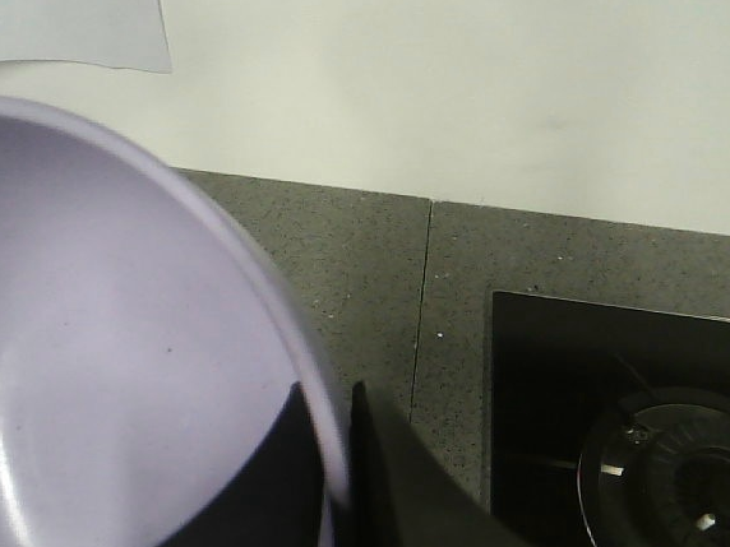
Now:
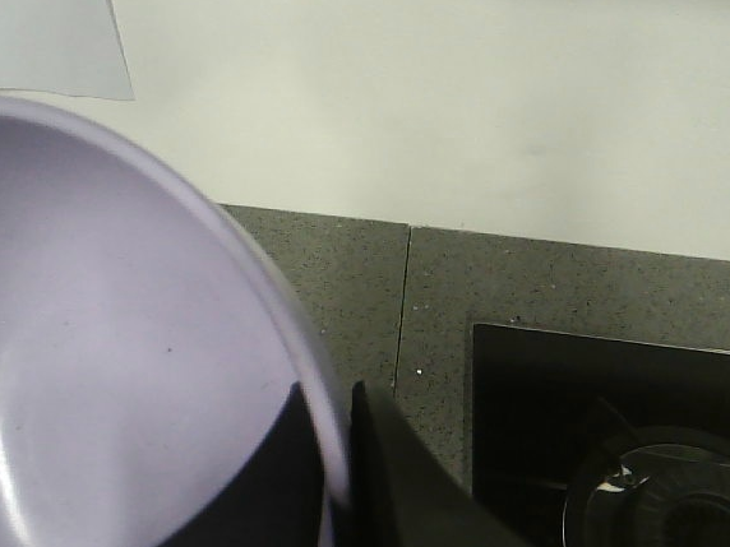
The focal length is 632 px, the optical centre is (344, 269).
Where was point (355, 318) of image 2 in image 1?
[378, 284]
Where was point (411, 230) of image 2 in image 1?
[432, 204]
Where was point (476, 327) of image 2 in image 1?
[495, 294]
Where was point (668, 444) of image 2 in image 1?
[680, 404]
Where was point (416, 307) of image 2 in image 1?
[437, 276]
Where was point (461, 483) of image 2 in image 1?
[480, 437]
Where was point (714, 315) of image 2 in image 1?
[725, 288]
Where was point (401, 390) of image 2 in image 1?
[423, 351]
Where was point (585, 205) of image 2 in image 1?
[602, 180]
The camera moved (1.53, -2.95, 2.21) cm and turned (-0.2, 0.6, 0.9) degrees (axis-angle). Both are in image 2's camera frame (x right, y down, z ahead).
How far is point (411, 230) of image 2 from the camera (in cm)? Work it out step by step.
In image 1: (432, 204)
Lens distortion: small
Corrected for the turn = (432, 204) rotated by (0.2, -0.6, -0.9) degrees = (424, 201)
Disparity in y = 201 - 230 = -29 px
Pixels from centre = 201 - 269 = -68 px
Depth = (focal length * move down - pixels from centre * move ahead) / disparity = (632 * (-2.95) - (-68) * 2.21) / (-29) = (-1864.4 - (-150.28)) / (-29) = -1714.12 / (-29) = 59.1 cm
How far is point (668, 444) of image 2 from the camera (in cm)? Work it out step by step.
In image 1: (680, 404)
Lens distortion: small
Corrected for the turn = (680, 404) rotated by (0.2, -0.6, -0.9) degrees = (673, 396)
Disparity in y = 396 - 444 = -48 px
Pixels from centre = 396 - 269 = 127 px
Depth = (focal length * move down - pixels from centre * move ahead) / disparity = (632 * (-2.95) - 127 * 2.21) / (-48) = (-1864.4 - 280.67) / (-48) = -2145.07 / (-48) = 44.7 cm
